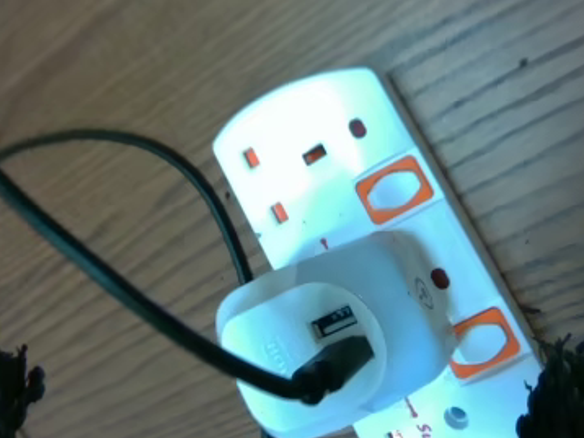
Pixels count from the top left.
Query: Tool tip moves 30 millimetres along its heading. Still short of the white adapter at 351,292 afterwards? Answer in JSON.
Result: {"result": true}
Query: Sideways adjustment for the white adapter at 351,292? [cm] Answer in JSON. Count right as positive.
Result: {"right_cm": 1.8}
